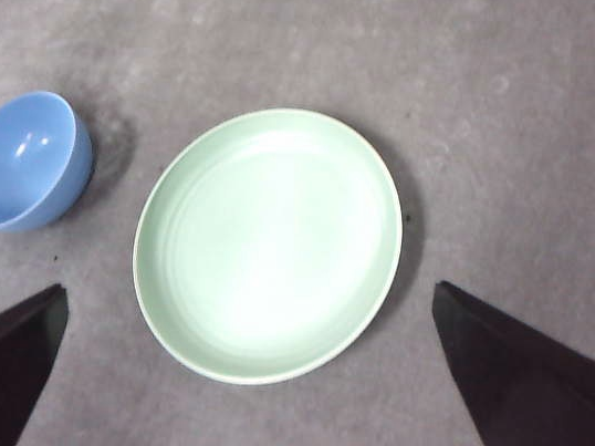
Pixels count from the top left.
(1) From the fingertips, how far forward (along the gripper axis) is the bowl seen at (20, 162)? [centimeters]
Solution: 36.3 centimeters
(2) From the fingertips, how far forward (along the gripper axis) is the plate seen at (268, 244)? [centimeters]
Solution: 21.8 centimeters
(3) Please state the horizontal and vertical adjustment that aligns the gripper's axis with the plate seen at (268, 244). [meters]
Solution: 0.013 meters right, 0.104 meters down
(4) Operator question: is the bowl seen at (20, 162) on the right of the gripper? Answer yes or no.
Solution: no
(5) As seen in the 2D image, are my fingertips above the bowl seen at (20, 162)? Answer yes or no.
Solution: no
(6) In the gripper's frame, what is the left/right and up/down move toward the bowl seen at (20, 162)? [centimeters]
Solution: 22.6 centimeters left, 9.1 centimeters down
